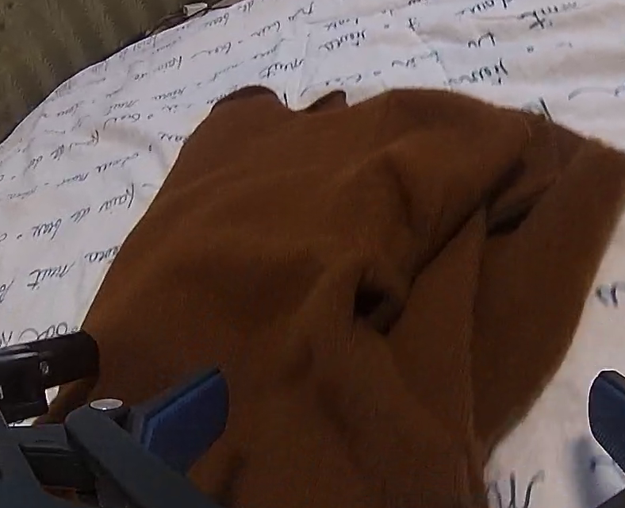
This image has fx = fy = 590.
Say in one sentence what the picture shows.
The picture shows a crumpled brown piece of clothing or cloth on a white, script-printed fabric, with parts of a gripper at the edges.
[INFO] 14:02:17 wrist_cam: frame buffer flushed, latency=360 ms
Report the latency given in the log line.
360 ms
Depth check: which is nearer the camera, the spot at (44, 352) or the spot at (387, 10)? Reply in plain English.
The spot at (44, 352) is nearer the lens.
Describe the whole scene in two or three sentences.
A rumpled brown cloth item, which looks like a garment, lies on a white fabric printed with dark handwriting-style text. Parts of a gripper with dark blue tips show at the lower left and right edges. A greenish surface is visible in the upper left corner.
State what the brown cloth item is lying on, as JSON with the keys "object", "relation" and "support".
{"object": "brown cloth item", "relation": "on", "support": "white fabric with dark handwriting-style print"}
What is the distance between the camera and the spot at (433, 236)? Reply in plain English.
Estimated at 20.3 cm.
dist the spot at (44, 352) to the garment near (354, 261)? Reply in plain English.
Roughly 12.1 cm in a straight line.
hey which is further back, the spot at (205, 41) or the garment near (354, 261)
Reply in plain English.
It's the spot at (205, 41).
